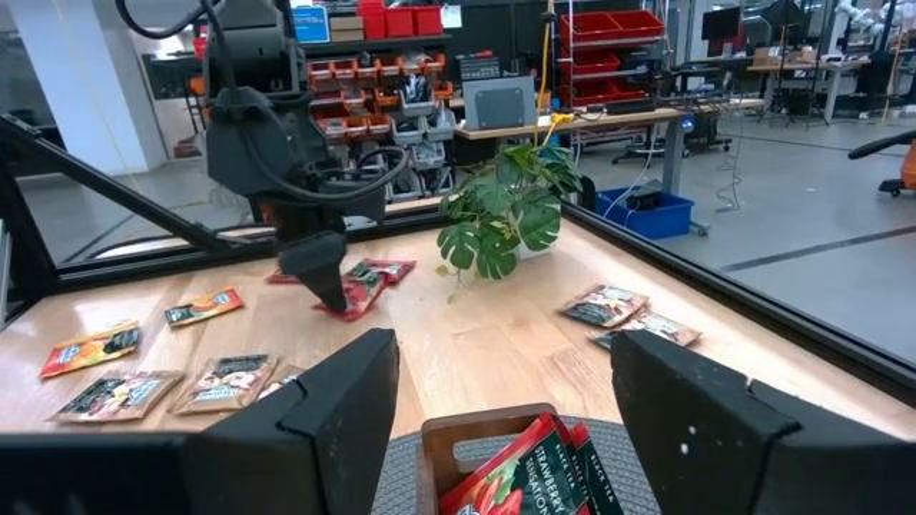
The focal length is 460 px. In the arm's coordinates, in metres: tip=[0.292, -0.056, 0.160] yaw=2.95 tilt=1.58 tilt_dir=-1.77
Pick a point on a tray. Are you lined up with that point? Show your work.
Tray: at (480, 427)
Going straight down, the gripper lands: below the image
Offset right in the image ≈ -0.010 m
Offset up in the image ≈ 0.092 m
Image right, in the arm's axes = (cos(yaw), sin(yaw)) = (cos(2.95), sin(2.95)) = (-0.982, 0.190)
Image up, in the arm's axes = (-sin(yaw), cos(yaw)) = (-0.190, -0.982)
Move = offset right · image right + offset up · image up = -0.010 · (-0.982, 0.190) + 0.092 · (-0.190, -0.982) = (-0.008, -0.092) m
Goal = tip + move = (0.292, -0.056) + (-0.008, -0.092) = (0.284, -0.148) m
Length of the move = √((-0.008)² + (-0.092)²) = 0.092 m
Lined up (within 0.02 m)? 0.092 ≥ 0.02, so no
